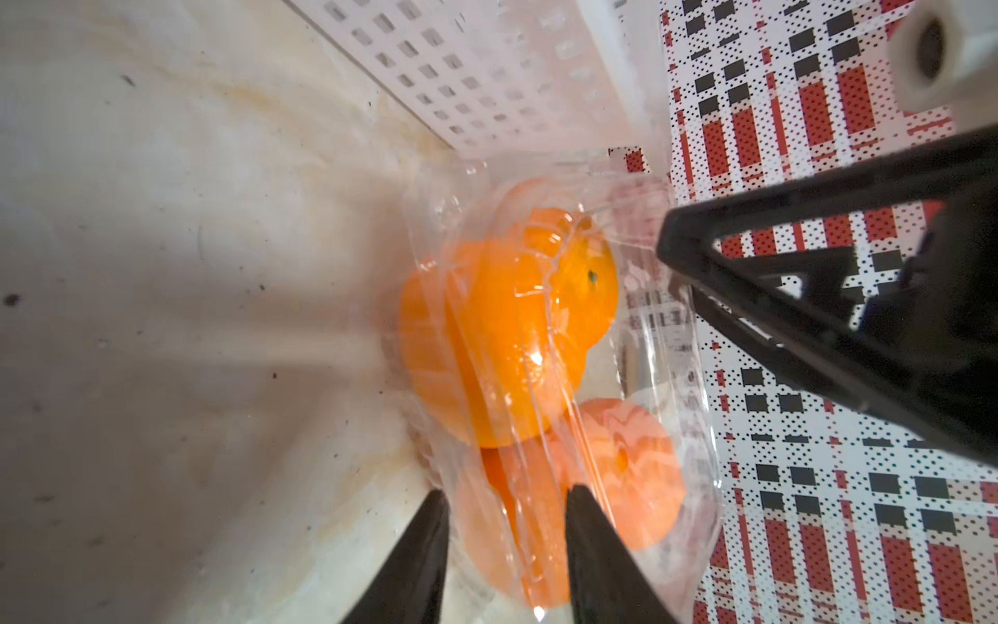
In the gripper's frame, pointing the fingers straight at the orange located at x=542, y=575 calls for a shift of 13 millimeters right and 43 millimeters down.
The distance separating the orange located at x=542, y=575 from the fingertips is 45 millimeters.
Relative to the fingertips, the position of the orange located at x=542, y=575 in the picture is lower.
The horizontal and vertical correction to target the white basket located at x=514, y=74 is 4 millimeters right and 102 millimeters up.
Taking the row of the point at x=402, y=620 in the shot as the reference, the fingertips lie above it.
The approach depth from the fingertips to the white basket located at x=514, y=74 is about 89 millimeters.
